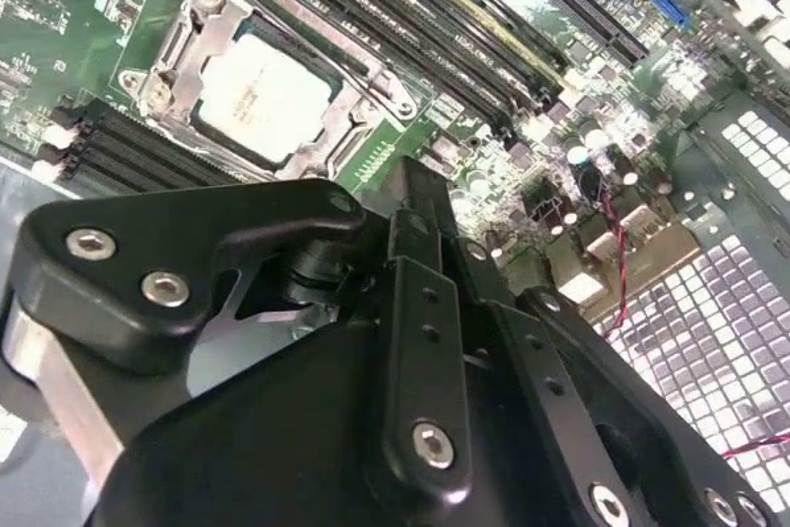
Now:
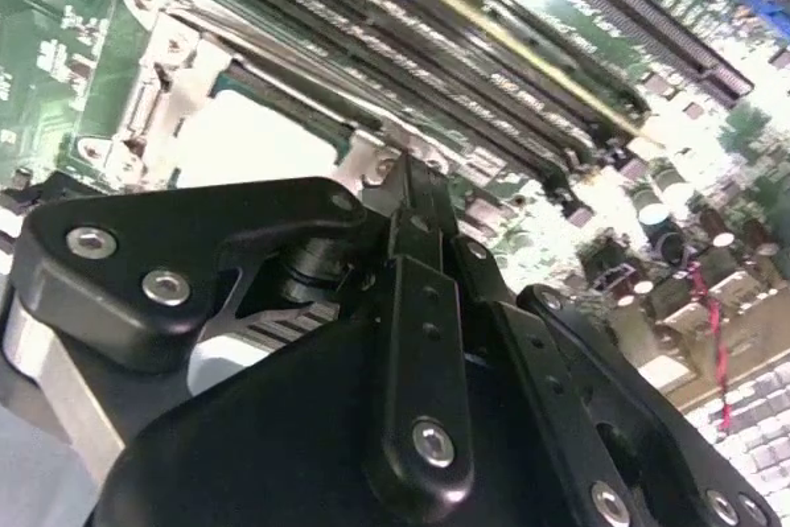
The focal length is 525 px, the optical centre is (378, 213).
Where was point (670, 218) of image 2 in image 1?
[590, 160]
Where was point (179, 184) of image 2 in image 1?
[200, 114]
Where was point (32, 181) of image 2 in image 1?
[74, 106]
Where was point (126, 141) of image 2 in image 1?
[159, 73]
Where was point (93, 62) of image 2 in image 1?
[139, 6]
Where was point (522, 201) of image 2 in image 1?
[476, 142]
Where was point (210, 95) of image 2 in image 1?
[233, 38]
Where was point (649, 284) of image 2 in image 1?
[574, 216]
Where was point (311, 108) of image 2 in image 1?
[312, 54]
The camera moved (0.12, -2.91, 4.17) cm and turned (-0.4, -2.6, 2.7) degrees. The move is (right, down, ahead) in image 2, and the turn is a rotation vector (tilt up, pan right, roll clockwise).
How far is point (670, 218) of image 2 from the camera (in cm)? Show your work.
Same point in image 1: (590, 160)
Lens distortion: small
Corrected for the turn = (590, 160) rotated by (0.4, 2.6, -2.7) degrees = (616, 145)
Parallax in y = 145 - 218 = -73 px
Pixels from centre = 145 - 213 = -68 px
Depth = (focal length * move down - pixels from centre * move ahead) / parallax = (525 * (-2.91) - (-68) * 4.17) / (-73) = (-1527.75 - (-283.56)) / (-73) = -1244.19 / (-73) = 17.0 cm
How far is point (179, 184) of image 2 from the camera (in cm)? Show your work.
Same point in image 1: (200, 114)
Lens distortion: small
Corrected for the turn = (200, 114) rotated by (0.4, 2.6, -2.7) degrees = (221, 119)
Parallax in y = 119 - 184 = -65 px
Pixels from centre = 119 - 213 = -94 px
Depth = (focal length * move down - pixels from centre * move ahead) / parallax = (525 * (-2.91) - (-94) * 4.17) / (-65) = (-1527.75 - (-391.98)) / (-65) = -1135.77 / (-65) = 17.5 cm
